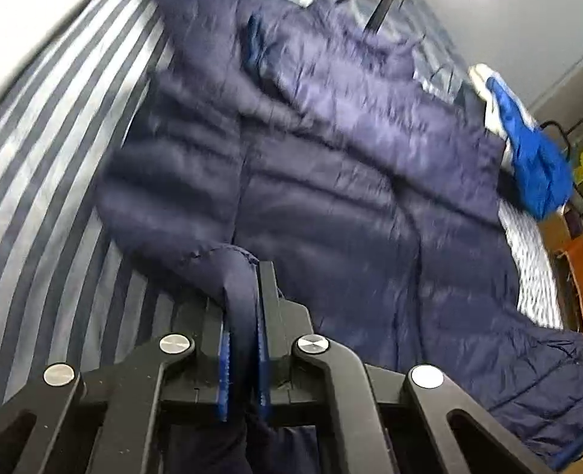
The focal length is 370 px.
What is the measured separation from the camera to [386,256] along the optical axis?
1.140 feet

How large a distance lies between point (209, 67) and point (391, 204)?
23.4 cm

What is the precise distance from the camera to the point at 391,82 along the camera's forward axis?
560mm

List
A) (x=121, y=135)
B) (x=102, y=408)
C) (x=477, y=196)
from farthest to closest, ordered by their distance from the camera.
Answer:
(x=477, y=196)
(x=121, y=135)
(x=102, y=408)

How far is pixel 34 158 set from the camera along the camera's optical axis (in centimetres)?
21.3

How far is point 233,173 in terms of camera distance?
11.58 inches

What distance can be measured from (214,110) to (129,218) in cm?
12.8

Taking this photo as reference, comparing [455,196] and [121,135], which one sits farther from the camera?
[455,196]

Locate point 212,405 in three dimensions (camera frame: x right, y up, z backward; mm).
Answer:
(-14, -34, -67)

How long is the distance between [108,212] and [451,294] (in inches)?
13.68

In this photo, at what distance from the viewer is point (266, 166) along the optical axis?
1.035 feet

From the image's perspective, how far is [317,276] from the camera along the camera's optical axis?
0.29 m

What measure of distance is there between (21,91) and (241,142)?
19.9cm

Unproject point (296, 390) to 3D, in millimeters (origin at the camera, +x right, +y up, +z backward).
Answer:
(2, -32, -73)

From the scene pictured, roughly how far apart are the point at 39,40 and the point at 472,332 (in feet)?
1.85

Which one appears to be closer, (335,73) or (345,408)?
(345,408)

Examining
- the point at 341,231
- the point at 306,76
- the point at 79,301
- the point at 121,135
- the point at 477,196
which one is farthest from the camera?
the point at 477,196

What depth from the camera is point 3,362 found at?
0.510ft

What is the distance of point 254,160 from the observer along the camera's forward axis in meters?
0.31

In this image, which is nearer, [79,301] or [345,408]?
[345,408]

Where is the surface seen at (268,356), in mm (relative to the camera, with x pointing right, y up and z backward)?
(-4, -27, -79)

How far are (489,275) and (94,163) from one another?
0.47 metres

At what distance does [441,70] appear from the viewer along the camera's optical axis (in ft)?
2.92
